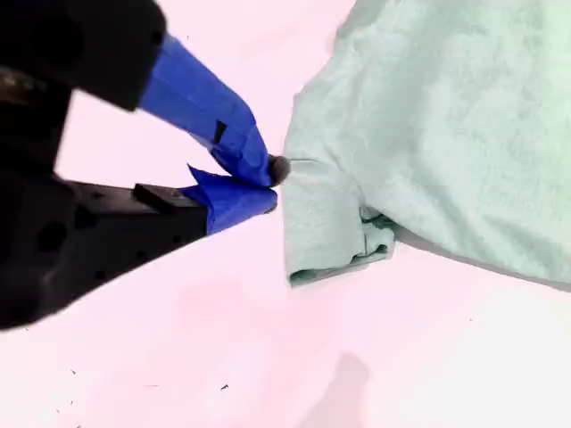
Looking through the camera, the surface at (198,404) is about 19.4 cm away.
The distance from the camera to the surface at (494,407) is 13.0 cm.
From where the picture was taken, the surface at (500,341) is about 13.6 cm away.
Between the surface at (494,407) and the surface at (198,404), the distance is 13.6 cm.
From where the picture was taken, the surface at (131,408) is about 21.6 cm away.
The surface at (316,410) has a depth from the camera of 16.1 cm.
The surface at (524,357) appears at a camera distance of 13.1 cm.
